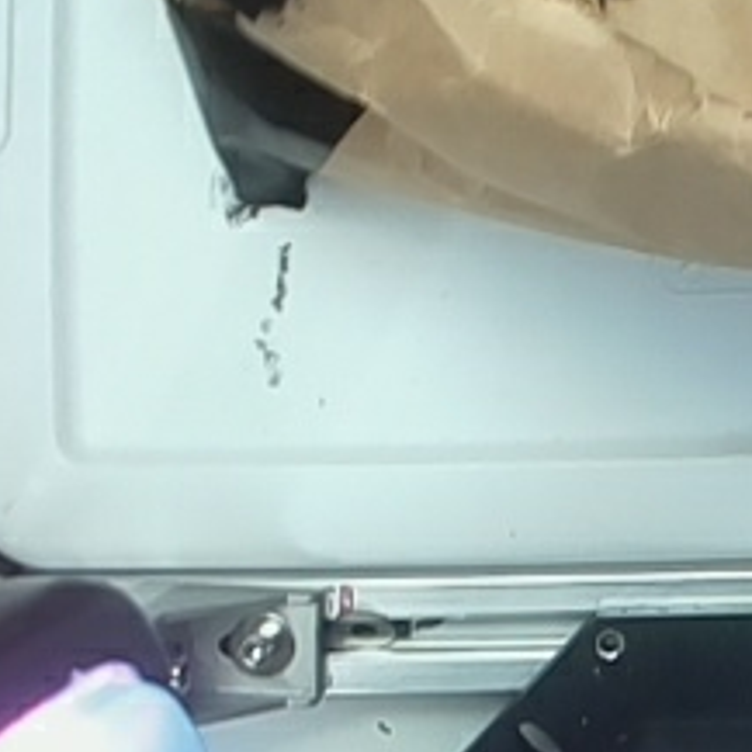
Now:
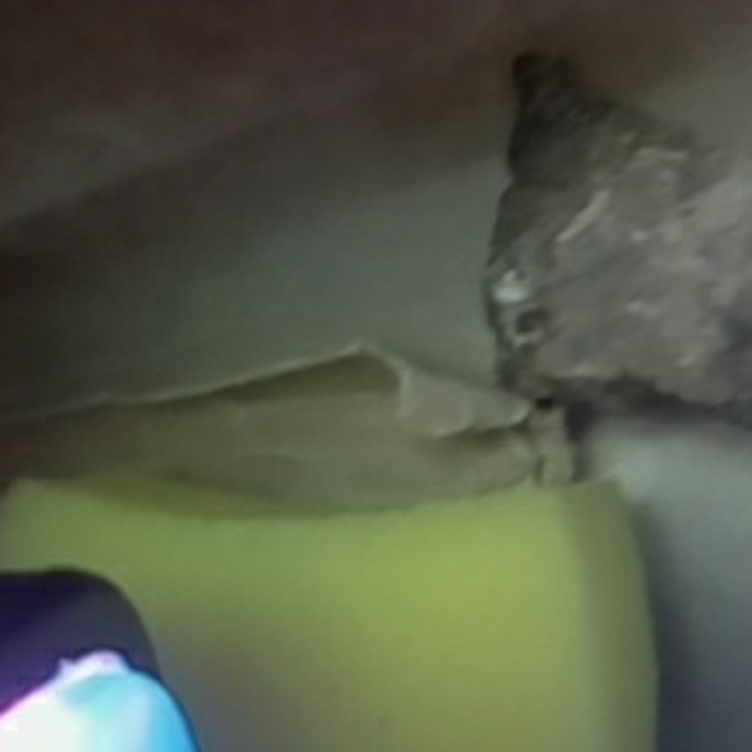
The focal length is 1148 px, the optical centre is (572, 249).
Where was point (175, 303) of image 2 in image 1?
out of view
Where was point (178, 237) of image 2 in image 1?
out of view
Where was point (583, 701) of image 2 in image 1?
out of view
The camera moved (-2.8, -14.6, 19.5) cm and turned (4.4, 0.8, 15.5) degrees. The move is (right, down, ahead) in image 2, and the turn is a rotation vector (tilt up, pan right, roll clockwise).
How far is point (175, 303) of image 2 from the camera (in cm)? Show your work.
Same point in image 1: out of view, so can't triangulate
Depth ≈ 11.6 cm
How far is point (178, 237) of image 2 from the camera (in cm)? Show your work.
Same point in image 1: out of view, so can't triangulate
Depth ≈ 11.7 cm
